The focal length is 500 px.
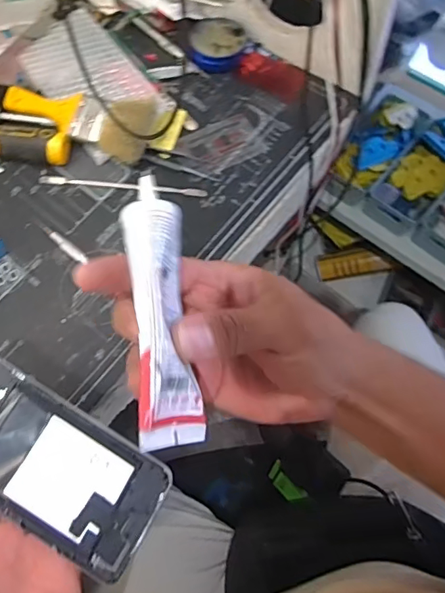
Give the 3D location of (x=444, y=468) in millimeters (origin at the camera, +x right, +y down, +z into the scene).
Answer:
(125, 98, 332)

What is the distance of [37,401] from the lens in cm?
31.5

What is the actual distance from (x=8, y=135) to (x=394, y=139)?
0.804m

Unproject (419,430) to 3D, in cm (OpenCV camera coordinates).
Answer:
(10.8, 7.4, 32.1)

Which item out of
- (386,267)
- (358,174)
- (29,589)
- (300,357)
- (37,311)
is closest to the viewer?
(300,357)

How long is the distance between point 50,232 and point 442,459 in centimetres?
34.3

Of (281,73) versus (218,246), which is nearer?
(218,246)

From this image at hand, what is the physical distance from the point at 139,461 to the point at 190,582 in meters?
0.275

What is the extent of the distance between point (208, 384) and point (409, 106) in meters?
0.933

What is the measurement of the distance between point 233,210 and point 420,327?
0.397m

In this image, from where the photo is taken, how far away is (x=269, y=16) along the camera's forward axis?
52.2cm

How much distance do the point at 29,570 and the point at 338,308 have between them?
1.051m

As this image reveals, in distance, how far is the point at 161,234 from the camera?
23.3 centimetres

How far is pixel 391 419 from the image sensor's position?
12.44 inches

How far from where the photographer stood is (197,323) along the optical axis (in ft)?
0.778

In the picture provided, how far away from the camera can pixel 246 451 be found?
71.4 cm

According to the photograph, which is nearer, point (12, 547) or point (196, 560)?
point (12, 547)

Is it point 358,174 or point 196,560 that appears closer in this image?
point 196,560

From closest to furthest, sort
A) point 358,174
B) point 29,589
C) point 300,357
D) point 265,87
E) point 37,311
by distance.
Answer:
1. point 300,357
2. point 29,589
3. point 37,311
4. point 265,87
5. point 358,174

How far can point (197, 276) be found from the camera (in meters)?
0.276

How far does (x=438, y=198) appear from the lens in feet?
3.322

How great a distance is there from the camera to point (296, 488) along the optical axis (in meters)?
0.622

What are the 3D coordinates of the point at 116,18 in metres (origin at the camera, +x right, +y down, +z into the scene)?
(-0.122, -0.320, 0.534)
